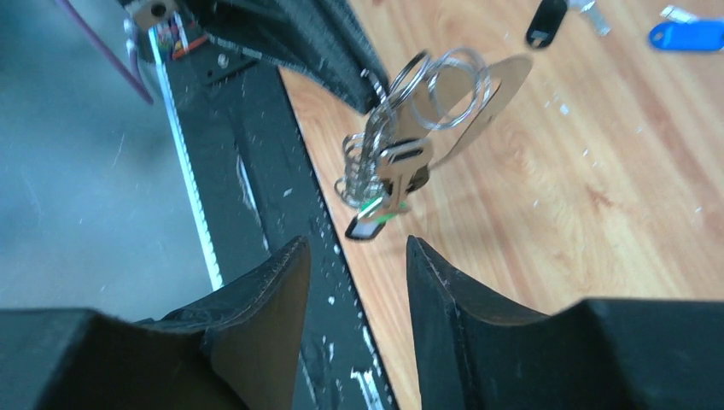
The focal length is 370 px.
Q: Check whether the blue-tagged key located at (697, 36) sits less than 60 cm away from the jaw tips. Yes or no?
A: Yes
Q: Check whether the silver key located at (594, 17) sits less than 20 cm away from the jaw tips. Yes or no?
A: No
